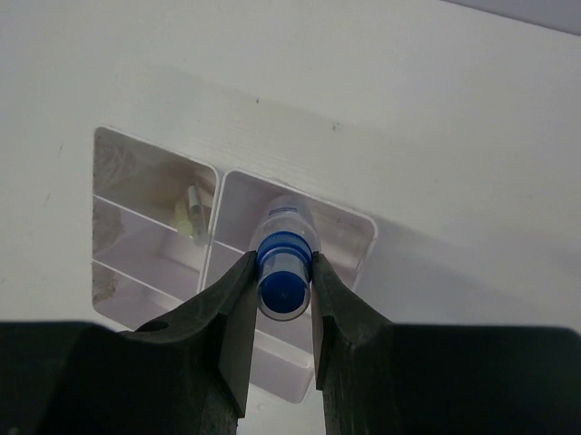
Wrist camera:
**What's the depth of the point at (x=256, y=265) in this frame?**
Around 132 mm.

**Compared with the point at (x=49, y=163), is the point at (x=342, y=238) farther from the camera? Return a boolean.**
False

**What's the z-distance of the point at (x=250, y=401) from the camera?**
Around 334 mm.

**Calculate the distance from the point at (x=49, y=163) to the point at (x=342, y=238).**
Around 329 mm.

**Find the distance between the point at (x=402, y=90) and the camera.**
Around 329 mm.

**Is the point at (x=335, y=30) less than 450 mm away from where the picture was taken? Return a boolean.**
True

